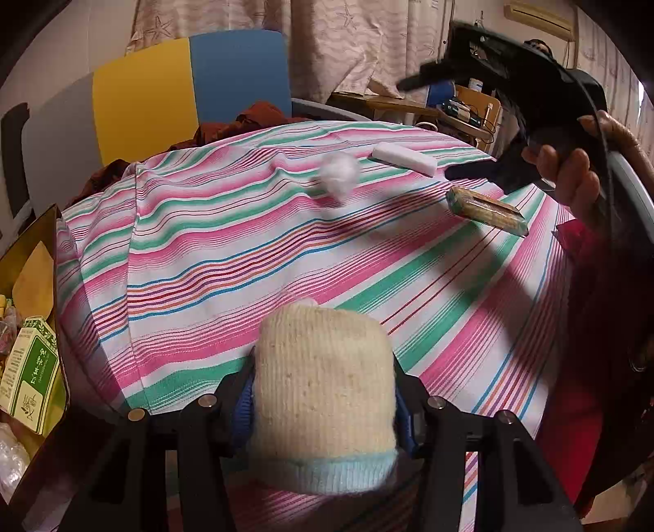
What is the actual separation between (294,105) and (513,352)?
1.032 meters

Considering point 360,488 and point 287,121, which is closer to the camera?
point 360,488

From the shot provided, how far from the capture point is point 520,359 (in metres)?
0.125

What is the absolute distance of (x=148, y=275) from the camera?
5.93 inches

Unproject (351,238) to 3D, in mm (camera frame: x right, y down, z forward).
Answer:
(24, -37, 197)

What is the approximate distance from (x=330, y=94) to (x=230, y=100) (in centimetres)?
41.1

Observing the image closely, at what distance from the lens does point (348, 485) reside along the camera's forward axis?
0.208 ft

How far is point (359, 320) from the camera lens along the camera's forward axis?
10.4 cm

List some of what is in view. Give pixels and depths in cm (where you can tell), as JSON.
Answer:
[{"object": "cracker pack", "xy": [484, 209], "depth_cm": 23.0}, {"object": "counter", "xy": [212, 245], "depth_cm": 18.0}, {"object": "white sponge", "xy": [402, 159], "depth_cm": 31.4}, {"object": "plastic ball", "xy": [339, 174], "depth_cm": 22.4}, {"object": "box", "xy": [31, 303]}]

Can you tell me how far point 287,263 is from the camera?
0.562 feet

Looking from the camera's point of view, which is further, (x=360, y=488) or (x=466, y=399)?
(x=466, y=399)

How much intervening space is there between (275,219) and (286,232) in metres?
0.022

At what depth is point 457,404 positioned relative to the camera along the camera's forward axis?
0.359 ft

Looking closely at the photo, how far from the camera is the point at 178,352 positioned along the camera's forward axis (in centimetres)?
11.7

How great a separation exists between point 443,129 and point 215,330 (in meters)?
1.889

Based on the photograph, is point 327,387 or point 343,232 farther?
point 343,232

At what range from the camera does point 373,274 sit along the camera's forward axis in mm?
170

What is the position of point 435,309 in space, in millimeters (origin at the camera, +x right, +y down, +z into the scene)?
(74, 15, 152)
